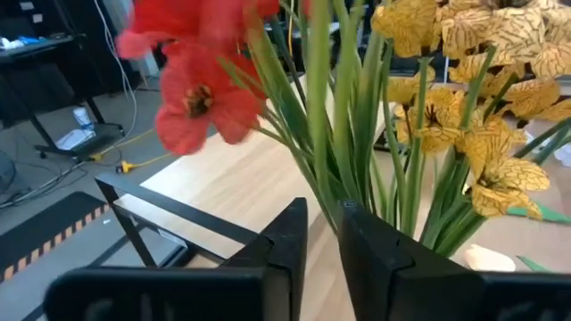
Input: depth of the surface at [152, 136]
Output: I'd estimate 2799 millimeters.
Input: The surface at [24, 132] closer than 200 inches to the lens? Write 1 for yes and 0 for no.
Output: 1
